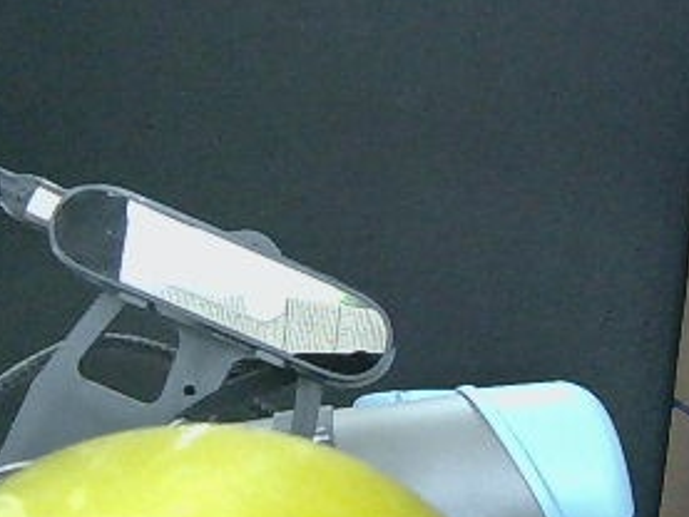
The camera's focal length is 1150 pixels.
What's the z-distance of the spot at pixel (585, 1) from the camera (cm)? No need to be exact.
135 centimetres.
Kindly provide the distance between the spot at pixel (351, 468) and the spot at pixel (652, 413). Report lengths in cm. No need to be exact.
126 centimetres.
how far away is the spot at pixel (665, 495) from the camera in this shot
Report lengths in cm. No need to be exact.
134 centimetres.
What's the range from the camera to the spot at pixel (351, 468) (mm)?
163 millimetres.
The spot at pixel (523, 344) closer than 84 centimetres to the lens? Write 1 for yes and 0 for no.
0
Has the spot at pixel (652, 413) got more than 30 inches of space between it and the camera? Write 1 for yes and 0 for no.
1
